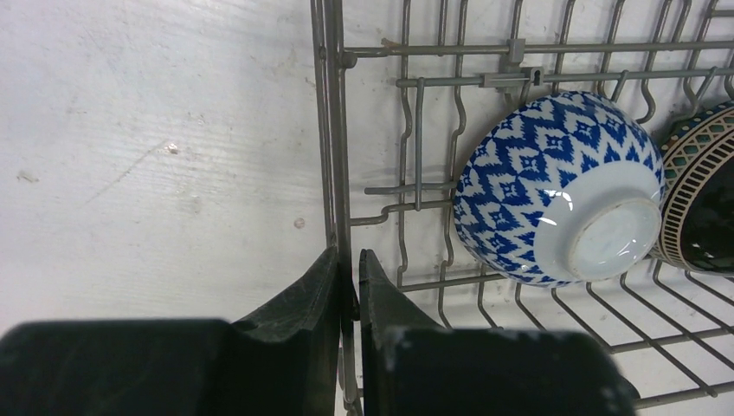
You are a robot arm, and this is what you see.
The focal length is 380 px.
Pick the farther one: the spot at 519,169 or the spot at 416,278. spot at 416,278
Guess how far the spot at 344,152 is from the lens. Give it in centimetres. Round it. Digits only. 20
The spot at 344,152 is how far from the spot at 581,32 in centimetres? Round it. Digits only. 14
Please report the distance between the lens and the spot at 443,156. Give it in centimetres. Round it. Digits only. 22
